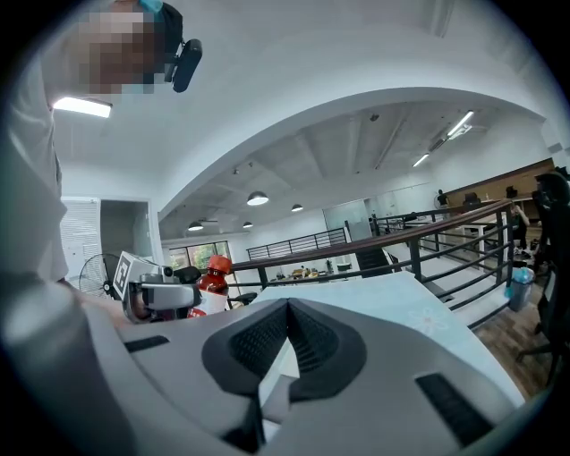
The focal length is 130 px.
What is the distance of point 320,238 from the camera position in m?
6.515

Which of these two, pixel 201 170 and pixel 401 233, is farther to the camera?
pixel 201 170

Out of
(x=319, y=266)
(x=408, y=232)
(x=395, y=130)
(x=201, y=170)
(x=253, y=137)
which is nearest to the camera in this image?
(x=408, y=232)

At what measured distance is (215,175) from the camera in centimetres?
157.9

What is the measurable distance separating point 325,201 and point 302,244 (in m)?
2.428

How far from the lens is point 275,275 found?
6.778 meters

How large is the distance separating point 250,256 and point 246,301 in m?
6.946

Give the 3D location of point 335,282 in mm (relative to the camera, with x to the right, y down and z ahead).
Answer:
(340, 375, 848)

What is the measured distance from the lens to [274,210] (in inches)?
278.76

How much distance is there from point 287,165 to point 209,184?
269.8 centimetres

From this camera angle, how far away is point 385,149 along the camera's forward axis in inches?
145.75

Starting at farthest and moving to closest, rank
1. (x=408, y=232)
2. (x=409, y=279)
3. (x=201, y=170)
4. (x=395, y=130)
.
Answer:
(x=395, y=130) → (x=201, y=170) → (x=408, y=232) → (x=409, y=279)

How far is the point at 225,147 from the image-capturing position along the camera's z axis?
1274 mm

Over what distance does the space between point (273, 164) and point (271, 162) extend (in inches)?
5.06

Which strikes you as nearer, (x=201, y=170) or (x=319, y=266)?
(x=201, y=170)

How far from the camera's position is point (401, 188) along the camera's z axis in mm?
4980

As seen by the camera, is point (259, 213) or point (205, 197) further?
point (259, 213)

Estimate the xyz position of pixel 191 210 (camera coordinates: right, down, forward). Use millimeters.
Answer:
(-3774, -706, 4787)

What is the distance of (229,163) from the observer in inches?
56.01

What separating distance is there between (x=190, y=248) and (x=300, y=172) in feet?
18.714

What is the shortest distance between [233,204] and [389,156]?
7080 millimetres

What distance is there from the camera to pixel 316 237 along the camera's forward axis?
6.575 metres

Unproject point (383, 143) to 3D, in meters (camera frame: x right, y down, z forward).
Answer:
(3.278, -2.844, 3.473)
